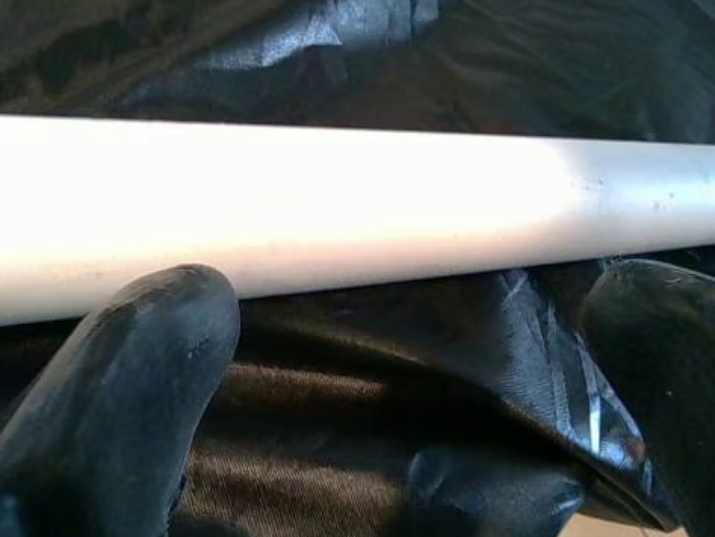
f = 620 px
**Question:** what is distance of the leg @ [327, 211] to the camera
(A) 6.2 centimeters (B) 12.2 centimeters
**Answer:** B

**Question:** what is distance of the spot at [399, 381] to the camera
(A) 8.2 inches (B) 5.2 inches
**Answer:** B

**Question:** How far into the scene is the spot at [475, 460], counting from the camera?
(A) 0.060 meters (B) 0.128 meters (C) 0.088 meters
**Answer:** B

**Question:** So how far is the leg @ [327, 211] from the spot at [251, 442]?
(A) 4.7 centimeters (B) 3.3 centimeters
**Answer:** A

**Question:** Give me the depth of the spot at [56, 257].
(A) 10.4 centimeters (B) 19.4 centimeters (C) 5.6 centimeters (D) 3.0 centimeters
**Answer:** A

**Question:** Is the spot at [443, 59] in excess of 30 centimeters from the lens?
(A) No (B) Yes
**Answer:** A

